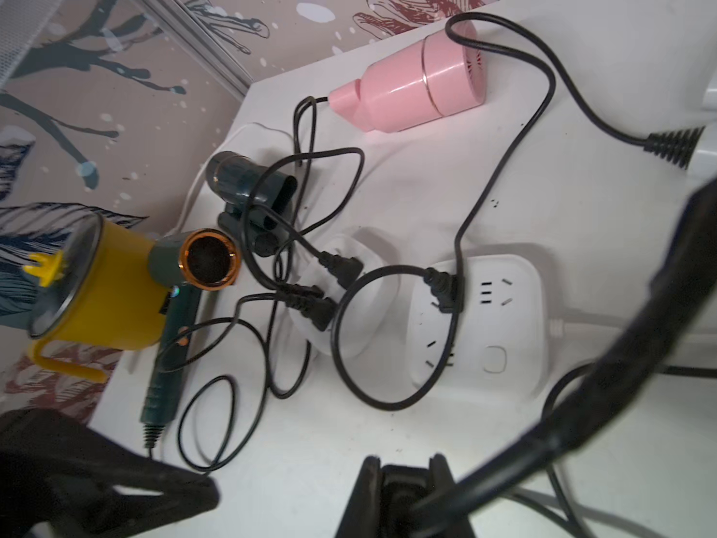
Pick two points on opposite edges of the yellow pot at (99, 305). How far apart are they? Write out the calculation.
Real size ≈ 22.3 cm
Opposite edges: (92, 214), (103, 381)
Size in the image = sqrt((103 - 92)^2 + (381 - 214)^2) = 167 px
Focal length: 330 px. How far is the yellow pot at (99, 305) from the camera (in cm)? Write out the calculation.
Distance from the camera = focal length * real size / size in the image = 330 * 22.3 / 167 = 44.1 cm
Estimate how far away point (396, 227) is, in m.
0.33
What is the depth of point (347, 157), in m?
0.41
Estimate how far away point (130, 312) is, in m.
0.44
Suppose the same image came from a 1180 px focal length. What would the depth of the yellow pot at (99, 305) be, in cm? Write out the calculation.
Distance from the camera = focal length * real size / size in the image = 1180 * 22.3 / 167 = 157.6 cm
